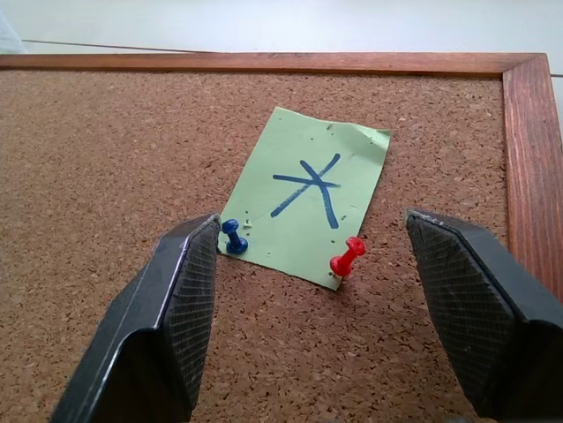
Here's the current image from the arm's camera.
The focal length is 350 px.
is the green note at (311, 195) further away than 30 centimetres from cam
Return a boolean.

False

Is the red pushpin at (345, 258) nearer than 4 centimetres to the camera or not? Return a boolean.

False

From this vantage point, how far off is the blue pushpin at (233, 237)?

12.1 centimetres

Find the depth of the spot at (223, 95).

18.9 centimetres

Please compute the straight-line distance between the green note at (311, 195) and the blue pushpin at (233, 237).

3.4 centimetres

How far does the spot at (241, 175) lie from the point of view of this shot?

14.7 centimetres

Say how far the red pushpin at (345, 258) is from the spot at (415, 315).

2.5 centimetres

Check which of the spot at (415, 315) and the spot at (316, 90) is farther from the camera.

The spot at (316, 90)

